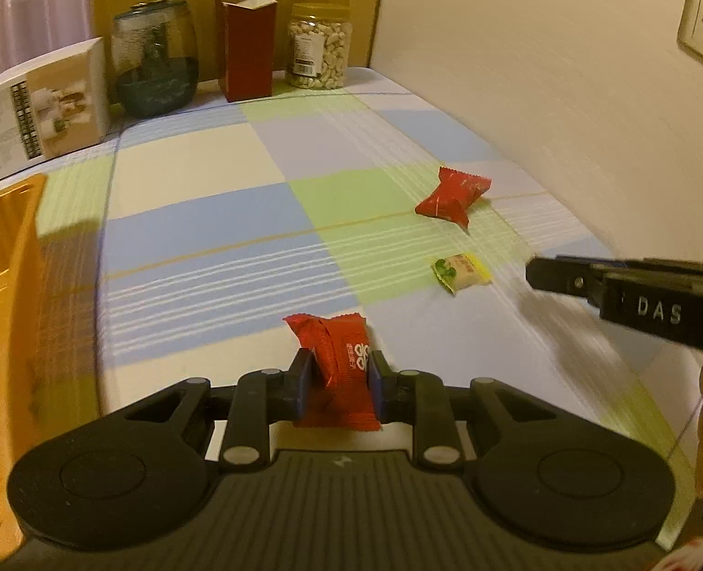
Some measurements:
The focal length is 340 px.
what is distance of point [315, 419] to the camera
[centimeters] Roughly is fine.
Maybe 14 cm.
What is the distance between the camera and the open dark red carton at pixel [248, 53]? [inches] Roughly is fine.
The camera is 14 in from the open dark red carton at pixel [248, 53].
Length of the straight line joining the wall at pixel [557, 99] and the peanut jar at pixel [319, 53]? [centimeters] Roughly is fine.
Straight line: 33 cm.
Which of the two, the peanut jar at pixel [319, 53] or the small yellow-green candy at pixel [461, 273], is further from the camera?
The farther one is the peanut jar.
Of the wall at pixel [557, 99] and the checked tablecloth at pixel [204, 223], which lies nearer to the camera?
The checked tablecloth is the nearer one.
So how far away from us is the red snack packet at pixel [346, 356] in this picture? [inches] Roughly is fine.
The depth is 6 in.
